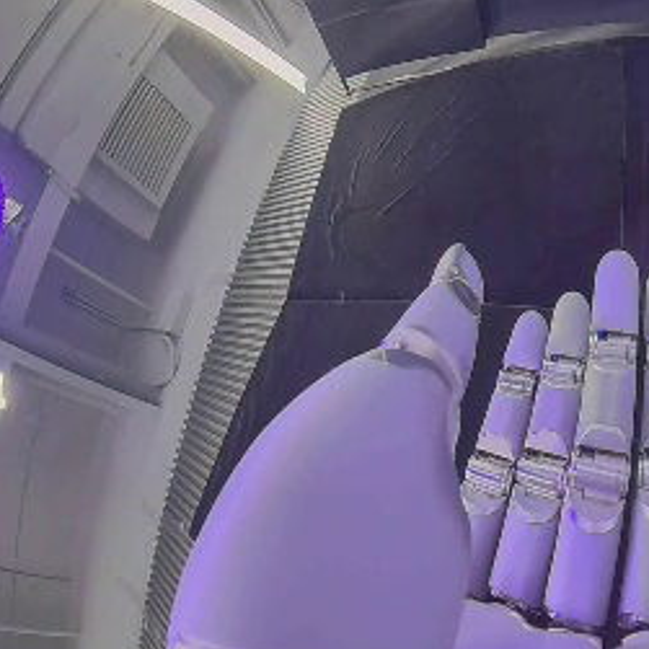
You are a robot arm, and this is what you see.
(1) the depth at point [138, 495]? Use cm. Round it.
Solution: 154
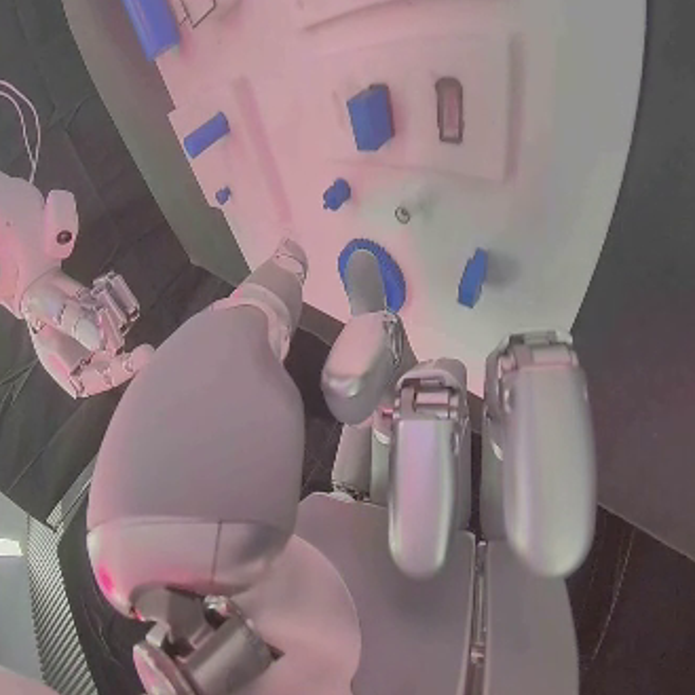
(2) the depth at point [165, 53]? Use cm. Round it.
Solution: 19
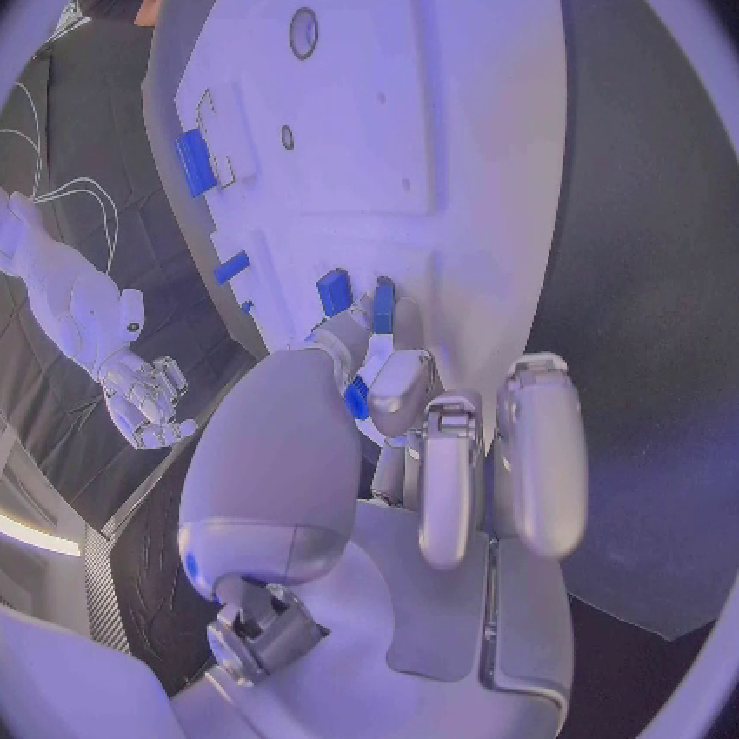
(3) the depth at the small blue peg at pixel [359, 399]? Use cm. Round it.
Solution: 22
